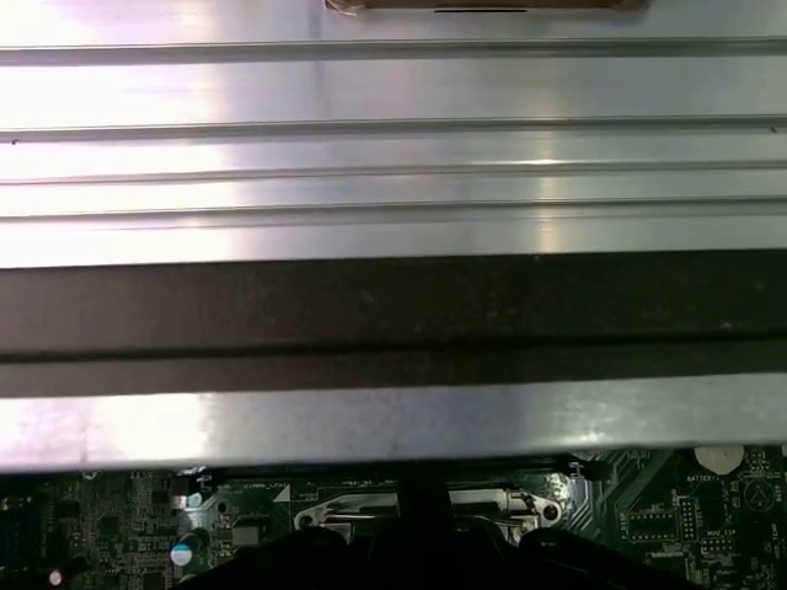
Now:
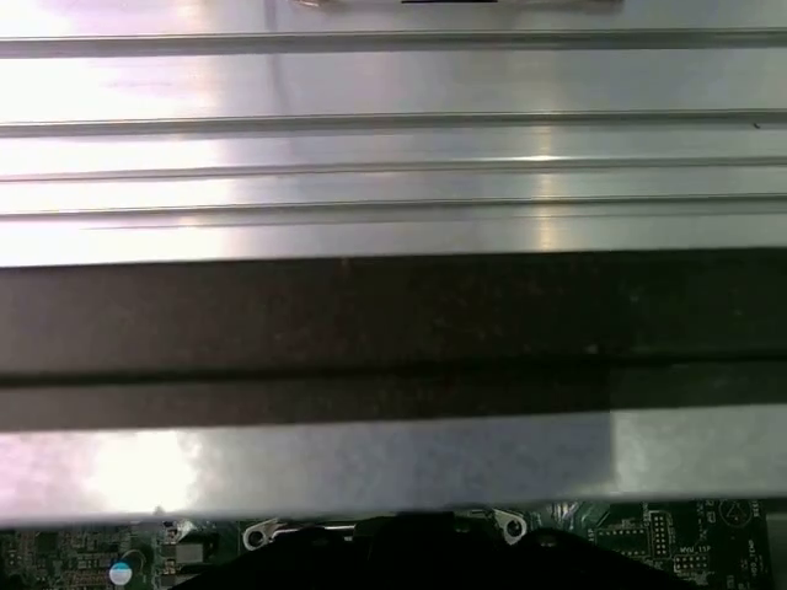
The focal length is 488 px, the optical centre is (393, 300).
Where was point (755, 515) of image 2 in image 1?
[778, 500]
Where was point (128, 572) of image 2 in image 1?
[188, 553]
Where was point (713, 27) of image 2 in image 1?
[734, 36]
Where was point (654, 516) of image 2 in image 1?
[682, 502]
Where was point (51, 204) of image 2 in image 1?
[101, 205]
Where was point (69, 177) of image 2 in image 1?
[118, 179]
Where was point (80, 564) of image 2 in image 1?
[140, 547]
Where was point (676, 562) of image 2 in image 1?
[703, 544]
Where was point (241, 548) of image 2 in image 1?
[292, 529]
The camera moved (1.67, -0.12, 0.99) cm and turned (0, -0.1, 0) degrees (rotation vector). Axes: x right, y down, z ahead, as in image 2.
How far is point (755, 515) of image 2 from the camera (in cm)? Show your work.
In image 1: (778, 500)
Lens distortion: small
Without the rotation = (778, 500) rotated by (0, 0.1, 0) degrees = (779, 500)
Parallax in x = 779 - 755 = 24 px
Pixels from centre = 779 - 393 = 386 px
Depth = (focal length · move right - pixels from centre · move ahead) / parallax = (488 · 1.67 - 386 · 0.99) / 24 = (814.96 - 382.14) / 24 = 432.82 / 24 = 18.0 cm
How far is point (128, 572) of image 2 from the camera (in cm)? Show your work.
In image 1: (188, 553)
Lens distortion: small
Without the rotation = (188, 553) rotated by (0, 0.1, 0) degrees = (189, 553)
Parallax in x = 189 - 128 = 61 px
Pixels from centre = 189 - 393 = -204 px
Depth = (focal length · move right - pixels from centre · move ahead) / parallax = (488 · 1.67 - (-204) · 0.99) / 61 = (814.96 - (-201.96)) / 61 = 1016.92 / 61 = 16.7 cm
